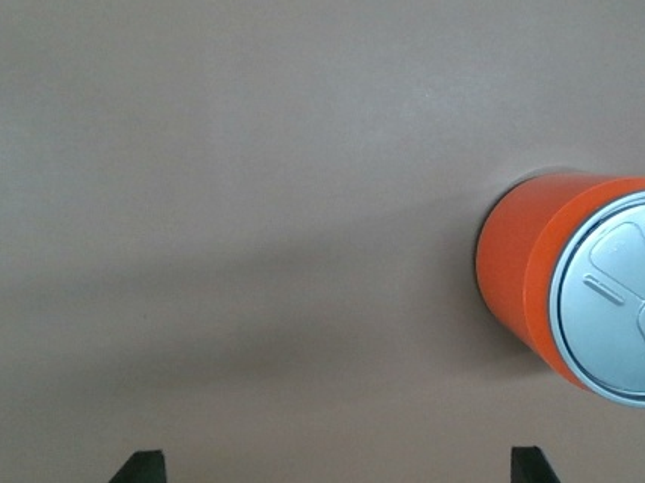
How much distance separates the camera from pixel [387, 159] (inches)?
23.7 inches.
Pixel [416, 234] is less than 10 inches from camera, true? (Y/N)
N
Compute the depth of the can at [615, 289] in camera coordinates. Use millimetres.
Depth: 412 millimetres.
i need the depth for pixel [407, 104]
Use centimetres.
It's roughly 59.3 centimetres from the lens.
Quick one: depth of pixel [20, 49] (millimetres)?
Looks like 599 millimetres.
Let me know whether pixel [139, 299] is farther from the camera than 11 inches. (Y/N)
Y
